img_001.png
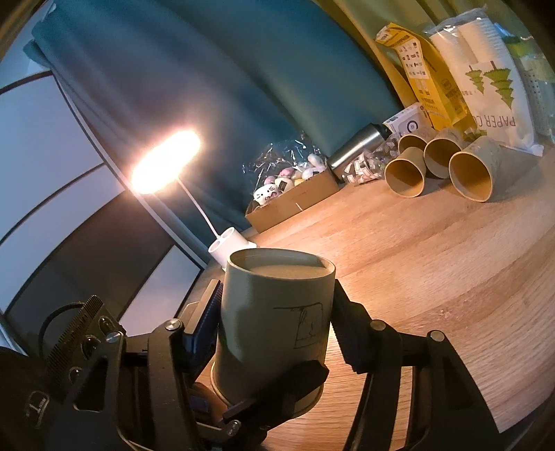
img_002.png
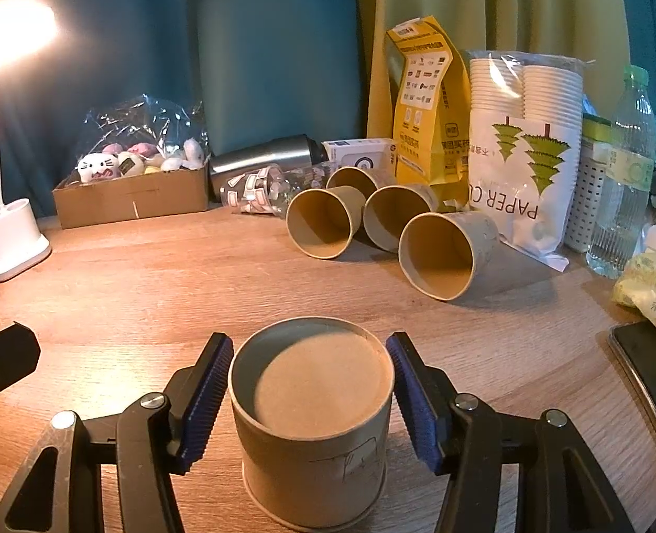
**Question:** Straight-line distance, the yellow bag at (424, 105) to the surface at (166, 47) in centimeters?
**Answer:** 41.4

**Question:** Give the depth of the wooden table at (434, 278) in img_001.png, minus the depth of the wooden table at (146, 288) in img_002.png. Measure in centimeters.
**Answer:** -9.3

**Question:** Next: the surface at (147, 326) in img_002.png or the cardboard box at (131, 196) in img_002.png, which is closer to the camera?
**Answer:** surface at (147, 326) in img_002.png

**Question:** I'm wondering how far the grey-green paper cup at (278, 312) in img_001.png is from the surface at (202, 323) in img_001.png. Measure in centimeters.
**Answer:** 3.4

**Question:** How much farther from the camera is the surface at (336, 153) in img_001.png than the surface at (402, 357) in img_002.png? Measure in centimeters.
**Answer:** 39.0

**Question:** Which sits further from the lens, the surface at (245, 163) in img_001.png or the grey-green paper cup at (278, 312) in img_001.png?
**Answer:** surface at (245, 163) in img_001.png

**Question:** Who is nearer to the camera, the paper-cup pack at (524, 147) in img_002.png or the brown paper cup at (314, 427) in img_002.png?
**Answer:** brown paper cup

